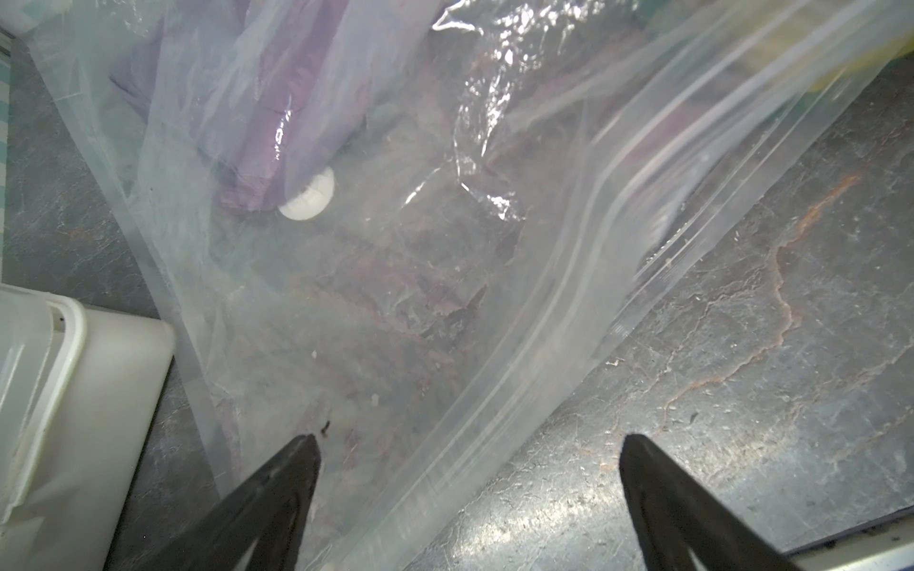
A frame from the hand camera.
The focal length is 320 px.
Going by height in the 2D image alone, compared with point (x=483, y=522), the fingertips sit higher.
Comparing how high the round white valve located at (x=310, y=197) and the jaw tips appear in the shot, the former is higher.
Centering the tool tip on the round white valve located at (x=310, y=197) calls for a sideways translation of 12.6 cm left.
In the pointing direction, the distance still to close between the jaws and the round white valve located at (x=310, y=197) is 20.6 cm.
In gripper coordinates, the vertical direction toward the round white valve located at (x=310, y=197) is up.
